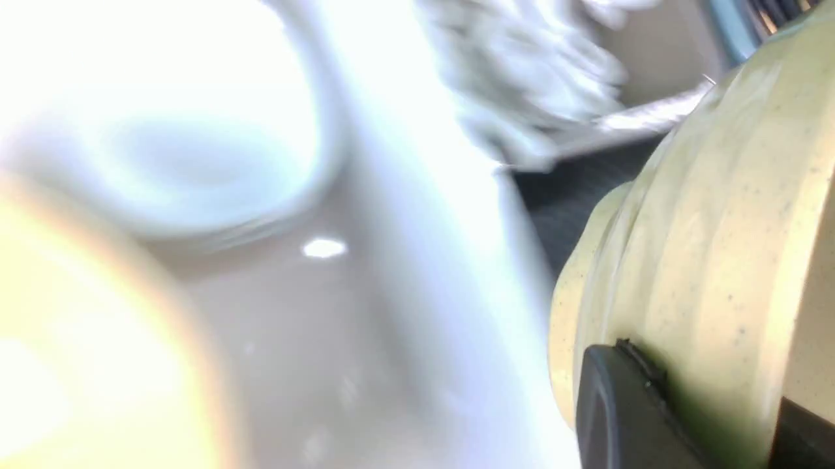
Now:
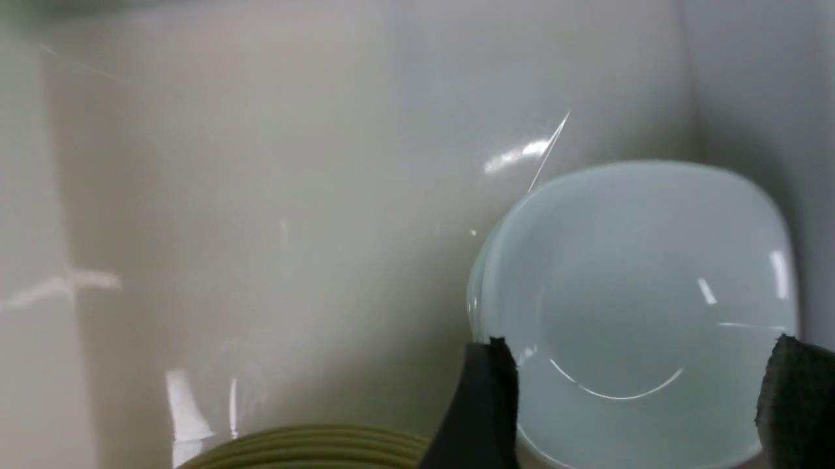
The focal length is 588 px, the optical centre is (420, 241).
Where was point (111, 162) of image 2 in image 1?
out of view
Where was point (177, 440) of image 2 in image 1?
out of view
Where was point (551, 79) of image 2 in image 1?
out of view
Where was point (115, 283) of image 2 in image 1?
out of view
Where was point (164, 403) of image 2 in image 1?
out of view
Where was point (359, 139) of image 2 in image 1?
out of view
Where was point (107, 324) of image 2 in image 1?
out of view
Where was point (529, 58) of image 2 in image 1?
out of view
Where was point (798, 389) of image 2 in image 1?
on the gripper
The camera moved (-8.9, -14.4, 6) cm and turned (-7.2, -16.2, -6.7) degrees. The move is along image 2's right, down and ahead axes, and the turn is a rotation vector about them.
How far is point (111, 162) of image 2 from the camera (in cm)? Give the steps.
Same point in image 1: out of view, so can't triangulate
Depth ≈ 29.4 cm
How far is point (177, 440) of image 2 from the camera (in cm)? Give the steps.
Same point in image 1: out of view, so can't triangulate
Depth ≈ 29.4 cm
